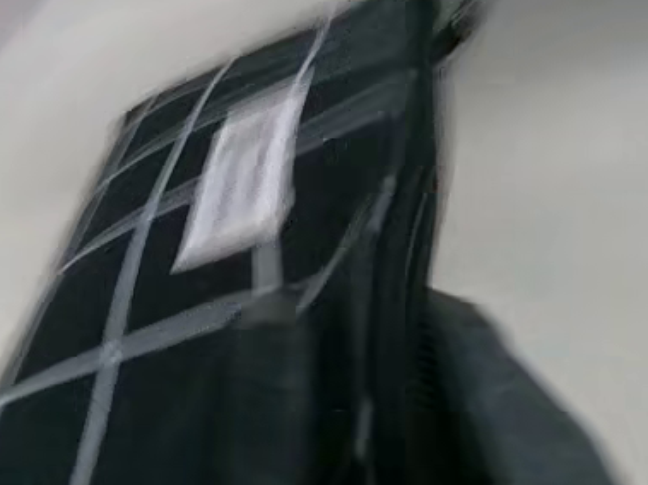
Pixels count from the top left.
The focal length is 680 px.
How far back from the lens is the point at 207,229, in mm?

The camera is 154 mm from the point at 207,229.

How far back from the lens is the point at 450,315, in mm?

The camera is 82 mm from the point at 450,315.

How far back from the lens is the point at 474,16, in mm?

The camera is 232 mm from the point at 474,16.

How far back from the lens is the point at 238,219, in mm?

The camera is 149 mm from the point at 238,219.

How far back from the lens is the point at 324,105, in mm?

The camera is 166 mm from the point at 324,105.

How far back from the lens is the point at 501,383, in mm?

The camera is 70 mm from the point at 501,383.

